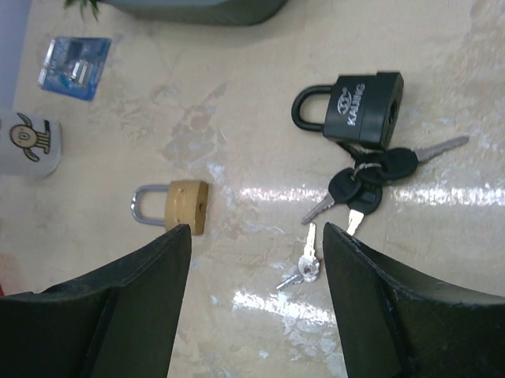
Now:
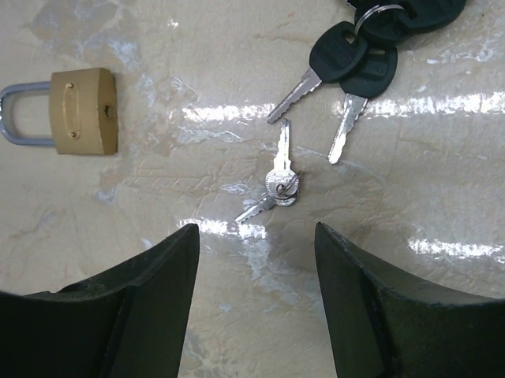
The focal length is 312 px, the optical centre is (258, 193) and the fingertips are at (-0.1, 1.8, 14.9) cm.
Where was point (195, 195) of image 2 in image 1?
[250, 268]
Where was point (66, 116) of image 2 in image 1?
[175, 209]
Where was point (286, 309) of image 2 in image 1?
[307, 359]
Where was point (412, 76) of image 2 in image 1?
[393, 202]
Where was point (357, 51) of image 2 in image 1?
[355, 186]
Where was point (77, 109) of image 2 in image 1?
[183, 204]
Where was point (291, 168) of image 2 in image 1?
[315, 255]
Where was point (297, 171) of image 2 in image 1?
[319, 258]
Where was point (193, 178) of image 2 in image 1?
[250, 256]
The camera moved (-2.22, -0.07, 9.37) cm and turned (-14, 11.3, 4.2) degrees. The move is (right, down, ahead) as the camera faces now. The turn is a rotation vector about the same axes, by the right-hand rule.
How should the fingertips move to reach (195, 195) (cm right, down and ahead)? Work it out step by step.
In image 1: (250, 268)
Lens distortion: small
Corrected for the turn = (250, 268) rotated by (14, -11.3, -4.2) degrees = (191, 194)
Disparity in x = 191 − 195 = -4 px, too small to triangulate
Depth ≈ 19.9 cm
Right of the camera = (x − centre x) × depth ÷ focal length = (195 − 258) × 19.9 ÷ 312 = -4.0 cm
Down from the camera = (y − centre y) × depth ÷ focal length = (195 − 193) × 19.9 ÷ 312 = 0.1 cm
From the fingertips = (right, down, depth) − fingertips = (-4.0, 0.1, 19.9) − (-0.1, 1.8, 14.9) = (-3.9, -1.7, 5.0) cm
Would closing now pinch that exact spot? no
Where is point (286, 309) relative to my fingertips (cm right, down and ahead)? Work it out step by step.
In image 1: (307, 359)
Lens distortion: small
Corrected for the turn = (307, 359) rotated by (14, -11.3, -4.2) degrees = (251, 268)
Disparity in y = 268 − 309 = -41 px
Pixels from centre = 268 − 193 = 75 px
Depth = (focal length × move down − pixels from centre × move ahead) ÷ disparity = (312 × (-0.07) − 75 × 9.37) ÷ (-41) = (-21.84 − 702.75) ÷ (-41) = -724.59 ÷ (-41) = 17.7 cm
Right of the camera = (x − centre x) × depth ÷ focal length = (286 − 258) × 17.7 ÷ 312 = 1.6 cm
Down from the camera = (y − centre y) × depth ÷ focal length = (309 − 193) × 17.7 ÷ 312 = 6.6 cm
From the fingertips = (right, down, depth) − fingertips = (1.6, 6.6, 17.7) − (-0.1, 1.8, 14.9) = (1.7, 4.8, 2.8) cm
Would closing now pinch that exact spot? no
